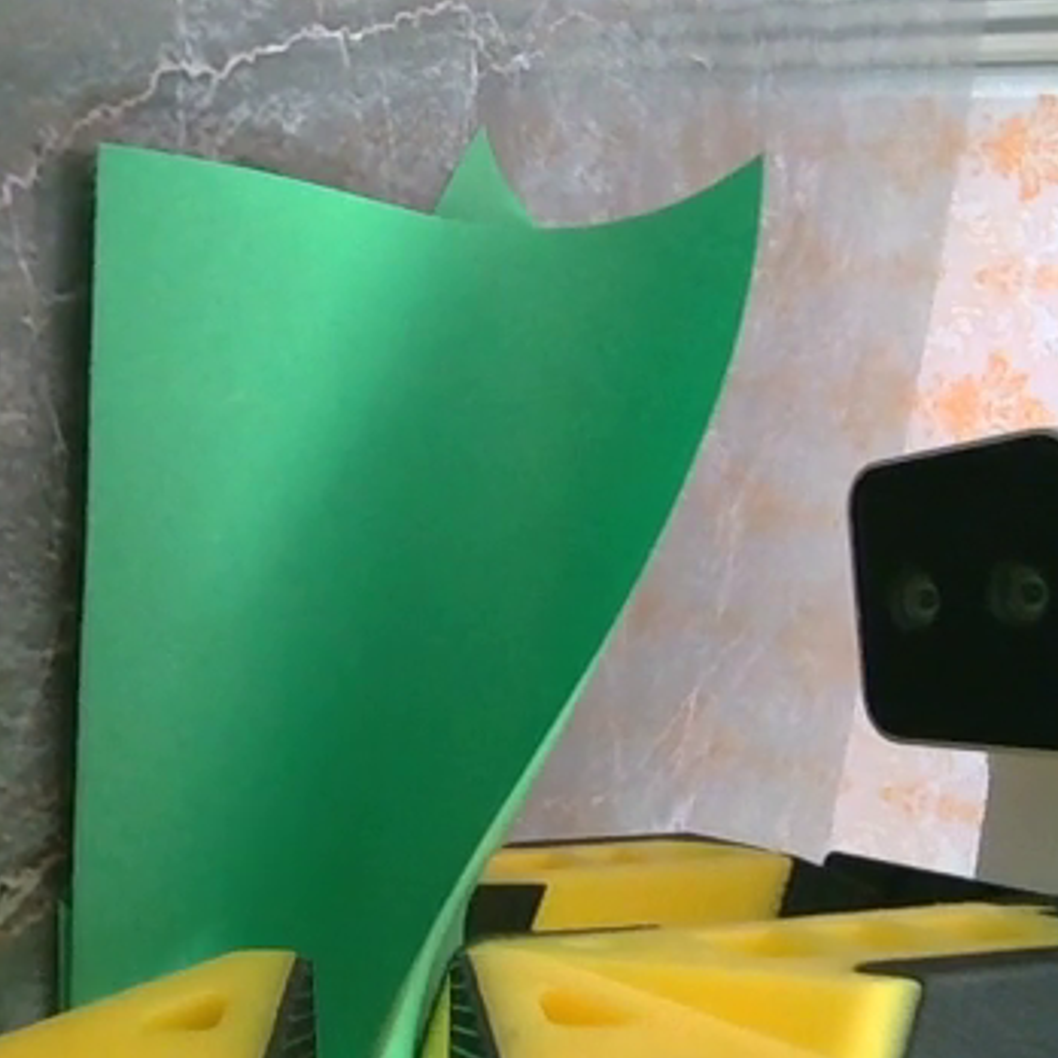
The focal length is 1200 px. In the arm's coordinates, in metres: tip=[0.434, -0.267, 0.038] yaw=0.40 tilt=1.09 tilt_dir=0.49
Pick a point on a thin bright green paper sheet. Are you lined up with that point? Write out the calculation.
Thin bright green paper sheet: pixel (396, 436)
Where the gripper would land if it went straight down: (220, 943)
Offset right in the picture ≈ 0.031 m
Offset up in the picture ≈ 0.036 m
Picture right, in the arm's axes = (cos(yaw), sin(yaw)) = (cos(0.40), sin(0.40)) = (0.921, 0.389)
Picture up, in the arm's axes = (-sin(yaw), cos(yaw)) = (-0.389, 0.921)
Move = offset right × picture right + offset up × picture up = 0.031 × (0.921, 0.389) + 0.036 × (-0.389, 0.921) = (0.015, 0.045) m
Goal = tip + move = (0.434, -0.267) + (0.015, 0.045) = (0.449, -0.222) m
Length of the move = √(0.015² + 0.045²) = 0.047 m
Lined up (within 0.02 m)? 0.047 ≥ 0.02, so no
